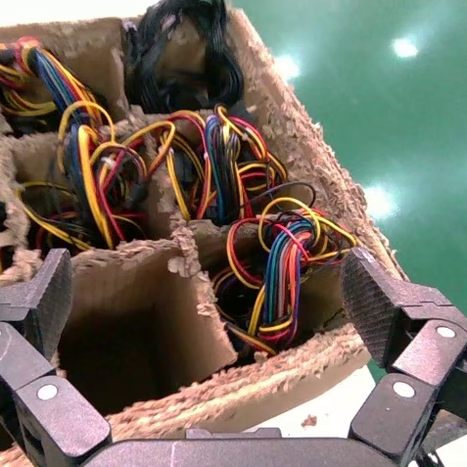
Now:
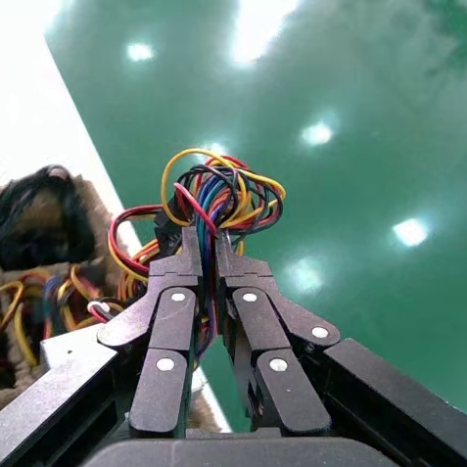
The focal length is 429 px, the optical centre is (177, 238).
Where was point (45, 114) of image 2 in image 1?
out of view
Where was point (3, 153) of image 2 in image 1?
hidden
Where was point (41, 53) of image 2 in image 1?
out of view
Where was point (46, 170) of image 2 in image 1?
out of view
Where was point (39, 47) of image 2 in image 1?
out of view
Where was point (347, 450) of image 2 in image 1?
on the gripper
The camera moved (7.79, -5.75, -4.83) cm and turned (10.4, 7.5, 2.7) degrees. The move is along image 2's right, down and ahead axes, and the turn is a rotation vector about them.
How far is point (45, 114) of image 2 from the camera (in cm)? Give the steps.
Same point in image 1: out of view, so can't triangulate
Depth by eye ≈ 81.2 cm
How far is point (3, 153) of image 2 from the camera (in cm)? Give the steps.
Same point in image 1: hidden, so can't triangulate
Depth by eye ≈ 71.8 cm
